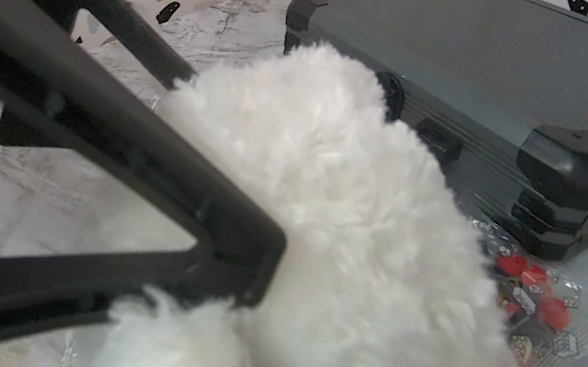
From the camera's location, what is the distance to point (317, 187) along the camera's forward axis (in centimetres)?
11.2

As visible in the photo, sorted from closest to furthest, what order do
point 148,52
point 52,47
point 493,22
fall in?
point 52,47, point 148,52, point 493,22

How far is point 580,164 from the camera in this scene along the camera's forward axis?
0.38m

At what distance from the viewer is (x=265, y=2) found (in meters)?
0.76

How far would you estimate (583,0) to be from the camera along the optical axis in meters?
0.59

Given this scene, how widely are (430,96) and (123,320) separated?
1.288ft

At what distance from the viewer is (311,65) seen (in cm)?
12.9

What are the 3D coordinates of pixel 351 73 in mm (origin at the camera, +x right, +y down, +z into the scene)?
(14, -27, 130)

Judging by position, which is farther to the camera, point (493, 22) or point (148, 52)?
point (493, 22)

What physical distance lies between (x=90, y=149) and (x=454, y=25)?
1.610 ft

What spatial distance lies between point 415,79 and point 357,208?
35.8 centimetres

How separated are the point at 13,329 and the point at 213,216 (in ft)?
0.12

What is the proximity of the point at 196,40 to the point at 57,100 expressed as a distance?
2.103 ft

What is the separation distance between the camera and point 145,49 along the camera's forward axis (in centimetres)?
14.4

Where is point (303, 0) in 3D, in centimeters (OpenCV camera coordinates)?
(0.8, -19.2, 54.3)

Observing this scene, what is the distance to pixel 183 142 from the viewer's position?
0.262 feet

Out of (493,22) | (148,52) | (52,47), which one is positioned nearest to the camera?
(52,47)

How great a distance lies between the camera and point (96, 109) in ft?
0.22

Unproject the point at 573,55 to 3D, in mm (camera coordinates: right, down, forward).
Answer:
(230, -107, 474)

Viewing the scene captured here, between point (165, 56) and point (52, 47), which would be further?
point (165, 56)

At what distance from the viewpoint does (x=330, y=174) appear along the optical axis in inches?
4.47
